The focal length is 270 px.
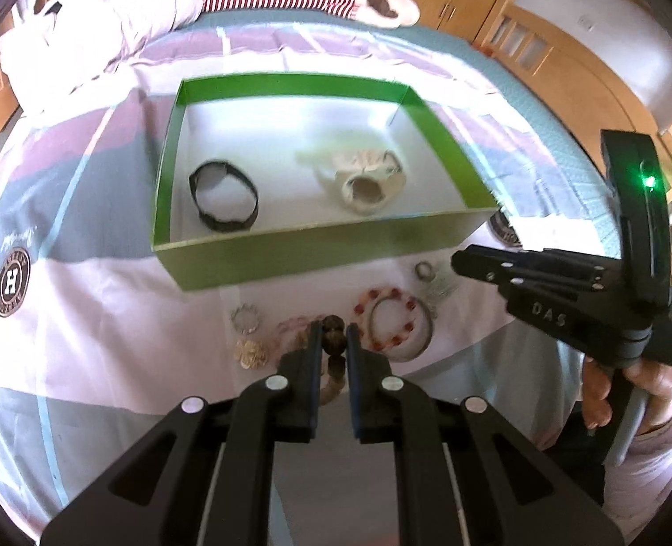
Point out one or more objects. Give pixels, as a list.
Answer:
- brown beaded bracelet (335, 339)
- red beaded bracelet (387, 310)

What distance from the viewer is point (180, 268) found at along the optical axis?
0.15 meters

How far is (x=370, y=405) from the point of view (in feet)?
0.24

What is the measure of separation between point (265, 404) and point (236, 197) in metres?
0.21

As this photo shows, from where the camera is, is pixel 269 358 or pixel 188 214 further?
pixel 188 214

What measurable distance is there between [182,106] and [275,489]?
1.138 feet

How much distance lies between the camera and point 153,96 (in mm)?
269

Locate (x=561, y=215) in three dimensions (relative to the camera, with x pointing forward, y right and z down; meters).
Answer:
(0.384, 0.438, -0.105)

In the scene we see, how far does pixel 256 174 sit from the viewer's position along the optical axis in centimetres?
25.1

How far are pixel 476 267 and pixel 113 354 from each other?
0.912ft

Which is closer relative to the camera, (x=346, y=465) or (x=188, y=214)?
(x=346, y=465)

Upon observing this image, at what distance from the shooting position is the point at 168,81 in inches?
11.53

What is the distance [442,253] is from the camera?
26.9 cm

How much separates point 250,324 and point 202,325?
3.8 centimetres

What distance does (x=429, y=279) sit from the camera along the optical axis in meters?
0.25

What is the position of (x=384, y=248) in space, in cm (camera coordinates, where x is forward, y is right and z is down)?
(22.2, 4.0, -2.0)

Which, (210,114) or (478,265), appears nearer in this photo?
(478,265)

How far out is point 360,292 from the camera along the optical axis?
0.747 feet
